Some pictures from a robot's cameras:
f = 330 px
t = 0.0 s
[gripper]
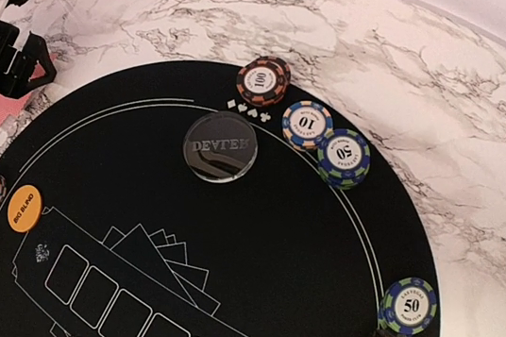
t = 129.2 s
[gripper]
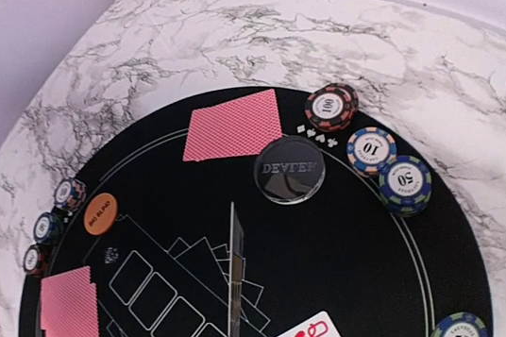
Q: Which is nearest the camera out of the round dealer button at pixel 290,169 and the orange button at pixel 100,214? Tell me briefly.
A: The round dealer button is the nearer one.
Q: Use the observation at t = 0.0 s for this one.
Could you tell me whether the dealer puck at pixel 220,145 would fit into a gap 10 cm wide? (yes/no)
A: Yes
